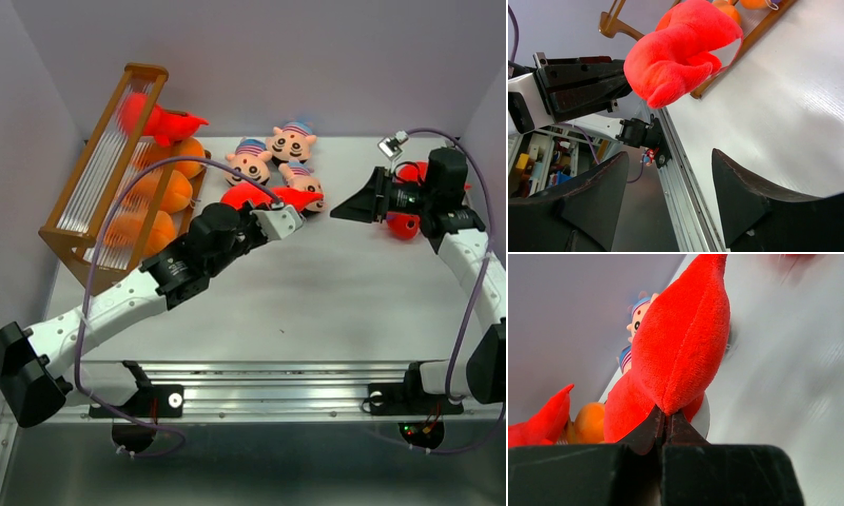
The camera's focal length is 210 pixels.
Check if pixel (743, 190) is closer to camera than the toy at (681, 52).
yes
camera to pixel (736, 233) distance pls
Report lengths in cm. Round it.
approximately 9 centimeters
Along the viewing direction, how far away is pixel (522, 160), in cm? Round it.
approximately 209 centimeters
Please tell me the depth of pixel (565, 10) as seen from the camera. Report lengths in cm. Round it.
approximately 64 centimeters
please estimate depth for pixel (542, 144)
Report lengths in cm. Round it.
approximately 238 centimeters
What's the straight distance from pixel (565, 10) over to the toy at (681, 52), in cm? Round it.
approximately 66 centimeters
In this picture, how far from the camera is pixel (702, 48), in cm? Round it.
approximately 19 centimeters
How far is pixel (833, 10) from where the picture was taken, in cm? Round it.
approximately 37 centimeters
